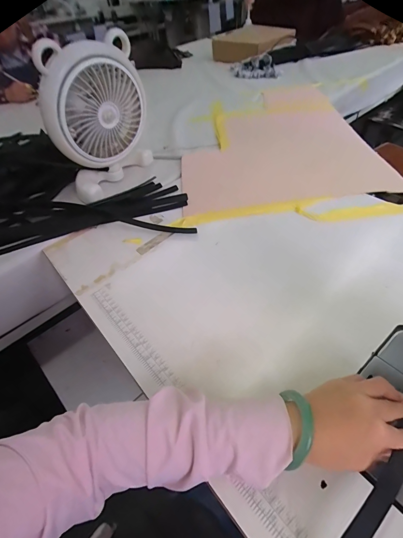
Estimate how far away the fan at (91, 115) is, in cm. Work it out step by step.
Edges: (78, 41), (100, 200)
Actual size ≈ 33.1 cm
Apparent size = √((100 - 78)² + (200 - 41)²) = 161 px
Focal length ≈ 300 px
Depth = focal length · actual size / apparent size = 300 · 33.1 / 161 = 61.7 cm
